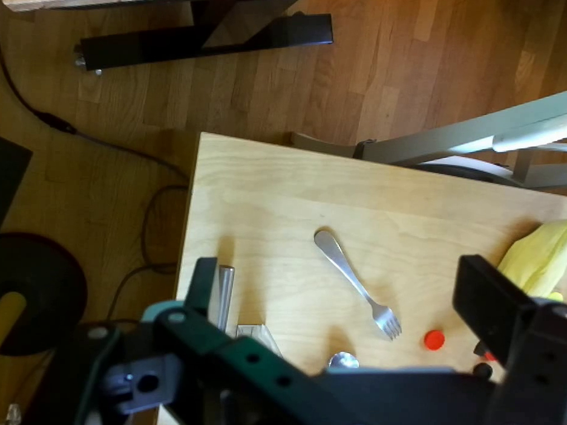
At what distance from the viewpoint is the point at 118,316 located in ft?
4.431

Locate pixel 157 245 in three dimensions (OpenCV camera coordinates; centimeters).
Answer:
(-38.4, 10.2, 133.1)

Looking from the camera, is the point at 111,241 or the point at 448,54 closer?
the point at 111,241

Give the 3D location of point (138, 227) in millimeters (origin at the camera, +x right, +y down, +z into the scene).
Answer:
(-433, 43, 1302)

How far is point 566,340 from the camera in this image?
0.102 metres

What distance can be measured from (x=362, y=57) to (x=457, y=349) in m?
0.969

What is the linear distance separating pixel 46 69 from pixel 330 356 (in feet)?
3.383

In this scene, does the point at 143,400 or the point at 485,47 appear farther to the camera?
the point at 485,47

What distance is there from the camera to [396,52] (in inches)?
56.16

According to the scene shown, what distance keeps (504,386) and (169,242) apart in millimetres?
1318

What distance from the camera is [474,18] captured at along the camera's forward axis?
4.858ft

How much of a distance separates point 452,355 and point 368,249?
25.2cm

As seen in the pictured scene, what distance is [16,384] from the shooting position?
129.6 centimetres

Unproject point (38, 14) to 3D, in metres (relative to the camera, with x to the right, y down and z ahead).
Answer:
(-0.627, -0.508, 1.105)

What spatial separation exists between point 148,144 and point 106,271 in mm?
405

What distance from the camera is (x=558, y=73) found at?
1.618m

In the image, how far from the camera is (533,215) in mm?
694

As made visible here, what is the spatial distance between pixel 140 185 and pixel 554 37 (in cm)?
147.0

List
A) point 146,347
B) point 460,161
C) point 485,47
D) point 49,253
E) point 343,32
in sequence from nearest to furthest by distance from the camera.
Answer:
point 146,347
point 460,161
point 49,253
point 343,32
point 485,47

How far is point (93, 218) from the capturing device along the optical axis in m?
1.262

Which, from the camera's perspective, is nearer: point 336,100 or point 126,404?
point 126,404

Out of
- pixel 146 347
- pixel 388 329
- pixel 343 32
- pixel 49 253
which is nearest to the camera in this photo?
pixel 146 347

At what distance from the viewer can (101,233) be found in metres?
1.277
